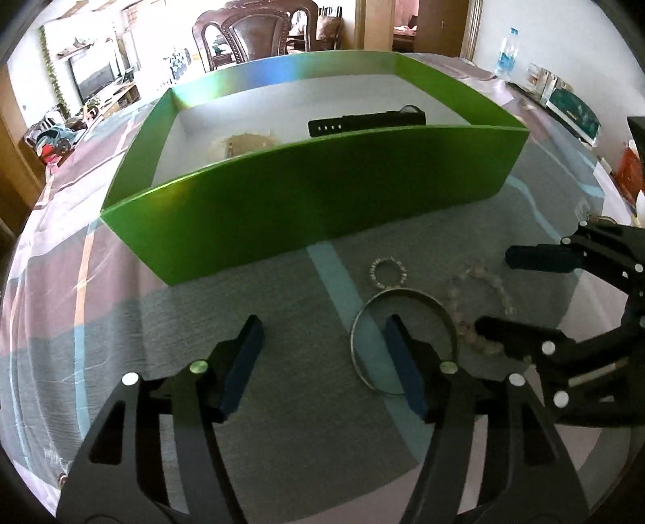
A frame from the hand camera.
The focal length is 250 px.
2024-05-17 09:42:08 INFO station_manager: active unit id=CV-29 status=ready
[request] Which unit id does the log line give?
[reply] CV-29
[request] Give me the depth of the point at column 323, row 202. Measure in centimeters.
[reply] 12.4 centimetres
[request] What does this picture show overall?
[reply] A fisheye view shows black gripper jaws over a cloth-covered table with ring-shaped jewellery and a green, white-bottomed container holding a black strap-like item.
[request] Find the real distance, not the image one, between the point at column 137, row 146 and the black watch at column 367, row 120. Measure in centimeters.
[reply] 19.3 centimetres
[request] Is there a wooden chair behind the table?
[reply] Yes, a dark wooden chair stands behind the table.
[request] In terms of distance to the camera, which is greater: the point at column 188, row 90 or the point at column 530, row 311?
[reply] the point at column 188, row 90
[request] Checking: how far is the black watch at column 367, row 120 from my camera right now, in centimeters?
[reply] 20.4 centimetres
